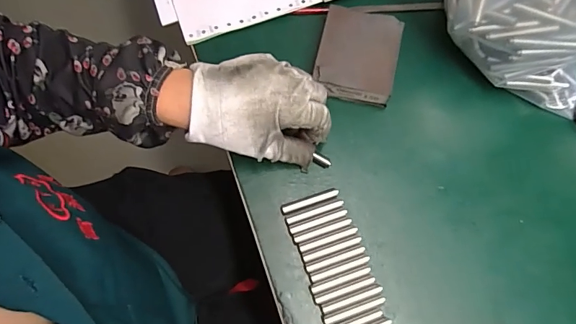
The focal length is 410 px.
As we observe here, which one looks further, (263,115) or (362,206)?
(362,206)

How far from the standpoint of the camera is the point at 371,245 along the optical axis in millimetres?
329

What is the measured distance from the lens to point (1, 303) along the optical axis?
0.199 m

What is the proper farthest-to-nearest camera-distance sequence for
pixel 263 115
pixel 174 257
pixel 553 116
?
pixel 174 257 > pixel 553 116 > pixel 263 115

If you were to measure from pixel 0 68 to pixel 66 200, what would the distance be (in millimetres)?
121

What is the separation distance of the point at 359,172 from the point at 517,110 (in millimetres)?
162

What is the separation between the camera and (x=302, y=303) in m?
0.316

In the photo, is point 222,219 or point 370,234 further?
point 222,219

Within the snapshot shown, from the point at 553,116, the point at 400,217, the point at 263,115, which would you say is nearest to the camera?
the point at 263,115

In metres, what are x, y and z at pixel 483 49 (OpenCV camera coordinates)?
(0.163, -0.094, 0.351)

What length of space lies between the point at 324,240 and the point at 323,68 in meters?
0.146

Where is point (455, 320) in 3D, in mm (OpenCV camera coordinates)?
(124, 118, 314)

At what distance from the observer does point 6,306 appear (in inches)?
7.95

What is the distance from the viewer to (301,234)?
328 mm

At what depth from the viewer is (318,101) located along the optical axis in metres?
0.330

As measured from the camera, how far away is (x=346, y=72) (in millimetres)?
358

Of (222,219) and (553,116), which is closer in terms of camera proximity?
(553,116)

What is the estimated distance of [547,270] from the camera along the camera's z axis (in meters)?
0.329

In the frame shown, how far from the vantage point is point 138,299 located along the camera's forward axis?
1.005ft

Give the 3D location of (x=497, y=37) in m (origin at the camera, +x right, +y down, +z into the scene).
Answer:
(0.166, -0.098, 0.332)

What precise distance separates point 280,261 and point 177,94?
0.496ft

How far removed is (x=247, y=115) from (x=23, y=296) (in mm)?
175

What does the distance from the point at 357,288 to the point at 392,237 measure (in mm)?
50
